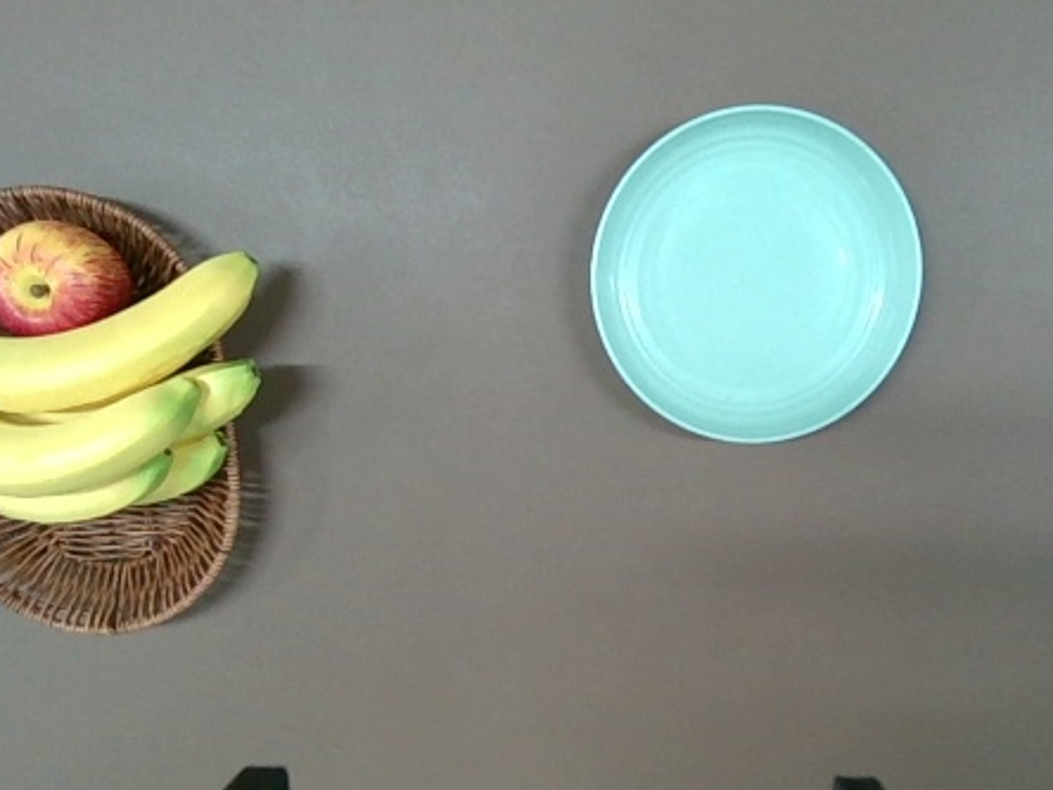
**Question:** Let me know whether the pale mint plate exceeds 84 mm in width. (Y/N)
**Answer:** Y.

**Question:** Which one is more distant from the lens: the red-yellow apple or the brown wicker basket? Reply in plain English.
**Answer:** Of the red-yellow apple and the brown wicker basket, the one sitting further away is the brown wicker basket.

